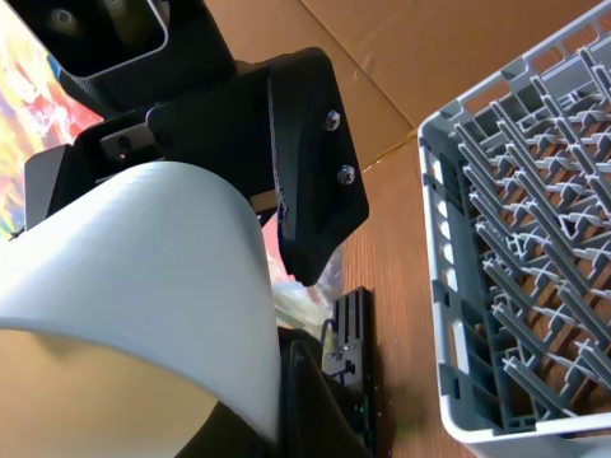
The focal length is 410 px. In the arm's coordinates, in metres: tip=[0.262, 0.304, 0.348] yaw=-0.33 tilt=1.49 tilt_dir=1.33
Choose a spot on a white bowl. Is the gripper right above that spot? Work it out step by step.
White bowl: pixel (111, 293)
Going straight down, the gripper lands at: (270, 378)
Gap right in the image: about 0.010 m, ignoring height (the point only appears left of the landing spot because of the viewpoint)
Gap up in the image: about -0.013 m, ignoring height (the point only appears above the landing spot because of the viewpoint)
Image right, in the arm's axes = (cos(yaw), sin(yaw)) = (cos(-0.33), sin(-0.33)) = (0.946, -0.324)
Image up, in the arm's axes = (-sin(yaw), cos(yaw)) = (0.324, 0.946)
Move = gap right * image right + gap up * image up = 0.010 * (0.946, -0.324) + (-0.013) * (0.324, 0.946) = (0.005, -0.016) m
New position = tip + move = (0.262, 0.304) + (0.005, -0.016) = (0.267, 0.288) m
Length of the move = sqrt(0.005^2 + (-0.016)^2) = 0.017 m
Lined up (within 0.02 m)? 0.017 < 0.02, so yes
